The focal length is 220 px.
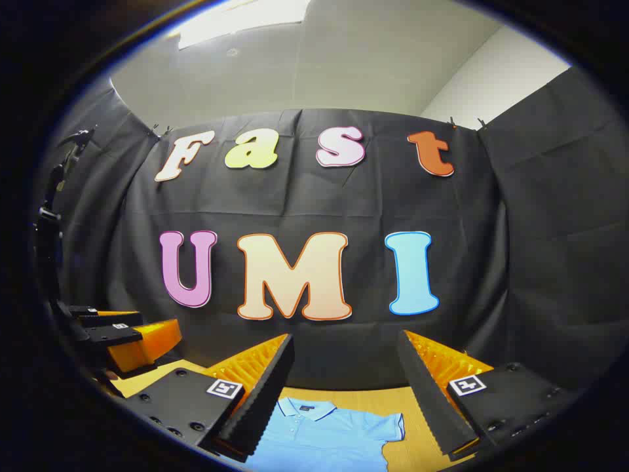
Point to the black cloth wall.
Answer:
(550, 262)

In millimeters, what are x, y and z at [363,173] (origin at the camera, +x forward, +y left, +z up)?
(771, -184, 280)

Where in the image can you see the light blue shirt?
(321,432)

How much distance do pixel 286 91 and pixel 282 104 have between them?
11.07 inches

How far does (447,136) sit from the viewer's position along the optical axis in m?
0.863

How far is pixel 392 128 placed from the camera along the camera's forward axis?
0.866 m

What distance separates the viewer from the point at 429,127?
89.2 centimetres

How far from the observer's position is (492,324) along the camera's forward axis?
51.5 cm

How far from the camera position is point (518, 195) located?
57.7 cm

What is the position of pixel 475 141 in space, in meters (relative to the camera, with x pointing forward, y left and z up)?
(0.839, -0.914, 0.660)

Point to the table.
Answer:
[413,400]

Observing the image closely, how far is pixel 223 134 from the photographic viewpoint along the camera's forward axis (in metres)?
0.768

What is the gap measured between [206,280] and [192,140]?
2.257 ft

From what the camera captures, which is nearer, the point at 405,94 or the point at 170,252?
the point at 170,252

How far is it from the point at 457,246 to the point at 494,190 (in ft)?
1.501

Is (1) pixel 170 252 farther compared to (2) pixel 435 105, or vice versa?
(2) pixel 435 105

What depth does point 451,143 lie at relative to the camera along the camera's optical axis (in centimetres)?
83.6

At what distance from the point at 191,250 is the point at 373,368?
0.749 metres

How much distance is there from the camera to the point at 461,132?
0.867 m

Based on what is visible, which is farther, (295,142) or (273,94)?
(273,94)
